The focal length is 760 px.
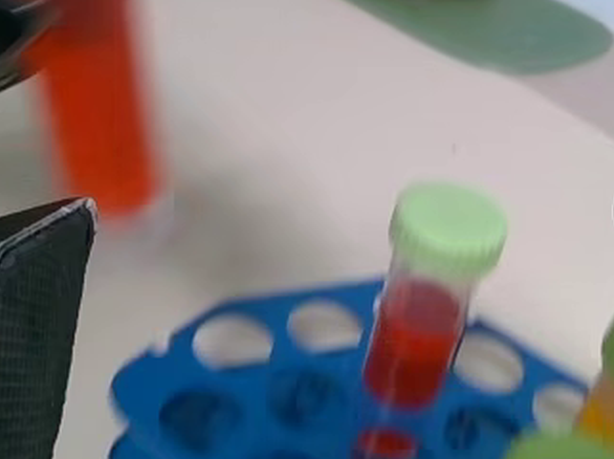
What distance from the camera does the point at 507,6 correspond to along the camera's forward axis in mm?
718

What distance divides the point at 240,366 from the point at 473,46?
44.5cm

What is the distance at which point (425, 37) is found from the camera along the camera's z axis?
63.0 cm

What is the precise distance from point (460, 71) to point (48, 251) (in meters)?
0.535

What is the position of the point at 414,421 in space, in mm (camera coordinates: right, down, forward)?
(36, 63, 255)

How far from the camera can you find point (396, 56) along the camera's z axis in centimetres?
58.8

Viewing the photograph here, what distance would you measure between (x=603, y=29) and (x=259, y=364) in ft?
1.894

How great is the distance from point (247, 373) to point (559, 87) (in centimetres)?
41.9

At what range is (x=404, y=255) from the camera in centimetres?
22.1

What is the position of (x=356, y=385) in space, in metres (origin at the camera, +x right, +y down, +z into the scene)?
(0.017, 0.053, 0.264)

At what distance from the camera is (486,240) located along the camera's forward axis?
0.216 m

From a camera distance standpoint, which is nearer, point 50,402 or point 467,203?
point 50,402

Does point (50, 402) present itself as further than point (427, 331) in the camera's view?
No

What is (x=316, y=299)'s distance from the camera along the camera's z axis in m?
0.296

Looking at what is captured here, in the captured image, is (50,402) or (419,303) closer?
(50,402)

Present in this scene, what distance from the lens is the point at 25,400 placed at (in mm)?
76

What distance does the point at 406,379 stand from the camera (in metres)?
0.251

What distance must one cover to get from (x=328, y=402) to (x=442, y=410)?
0.128ft

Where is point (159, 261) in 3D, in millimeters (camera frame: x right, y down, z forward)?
(-71, 15, 360)

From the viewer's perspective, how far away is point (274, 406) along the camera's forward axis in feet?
0.837
